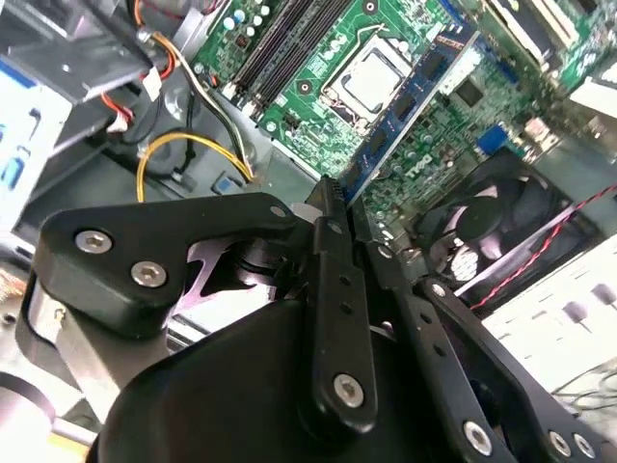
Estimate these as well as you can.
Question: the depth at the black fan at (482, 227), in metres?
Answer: approx. 0.249 m

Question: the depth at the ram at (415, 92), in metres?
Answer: approx. 0.144 m

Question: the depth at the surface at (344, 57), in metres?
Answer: approx. 0.294 m

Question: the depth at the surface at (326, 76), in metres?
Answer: approx. 0.302 m

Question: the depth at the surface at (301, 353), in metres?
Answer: approx. 0.076 m

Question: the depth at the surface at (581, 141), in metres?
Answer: approx. 0.264 m

